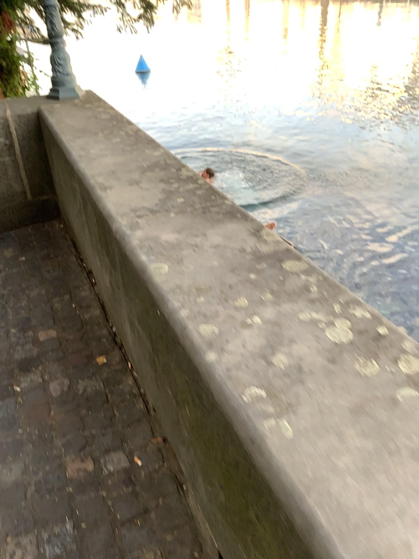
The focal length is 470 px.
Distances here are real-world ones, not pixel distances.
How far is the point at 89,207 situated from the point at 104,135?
63 centimetres

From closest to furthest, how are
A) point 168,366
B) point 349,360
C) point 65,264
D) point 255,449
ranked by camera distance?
point 255,449 < point 349,360 < point 168,366 < point 65,264

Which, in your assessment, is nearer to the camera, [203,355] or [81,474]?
[203,355]

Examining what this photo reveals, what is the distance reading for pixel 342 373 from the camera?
3.01 feet

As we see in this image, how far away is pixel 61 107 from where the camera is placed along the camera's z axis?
9.80ft

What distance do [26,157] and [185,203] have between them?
6.43 feet

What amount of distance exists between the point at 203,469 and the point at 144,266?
550 mm

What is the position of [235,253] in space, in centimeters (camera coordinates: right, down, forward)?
(7, -7, 132)

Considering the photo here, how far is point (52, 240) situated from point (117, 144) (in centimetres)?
115

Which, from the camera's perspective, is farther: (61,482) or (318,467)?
(61,482)

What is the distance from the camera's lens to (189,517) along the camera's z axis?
1406 mm

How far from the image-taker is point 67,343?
85.9 inches

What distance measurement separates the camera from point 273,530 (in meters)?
0.79

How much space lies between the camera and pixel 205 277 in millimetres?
1228

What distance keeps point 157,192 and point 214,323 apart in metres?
0.81

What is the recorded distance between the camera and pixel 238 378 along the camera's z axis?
92 cm

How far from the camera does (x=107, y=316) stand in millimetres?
2332

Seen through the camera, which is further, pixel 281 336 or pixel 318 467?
pixel 281 336

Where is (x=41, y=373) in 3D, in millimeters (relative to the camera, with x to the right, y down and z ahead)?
(-727, 411, 2012)

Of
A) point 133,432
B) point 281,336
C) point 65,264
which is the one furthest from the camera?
point 65,264

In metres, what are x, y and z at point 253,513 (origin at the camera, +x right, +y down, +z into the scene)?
(0.08, 0.43, 0.85)

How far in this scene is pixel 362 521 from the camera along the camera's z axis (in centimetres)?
66

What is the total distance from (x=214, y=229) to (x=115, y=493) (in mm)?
901
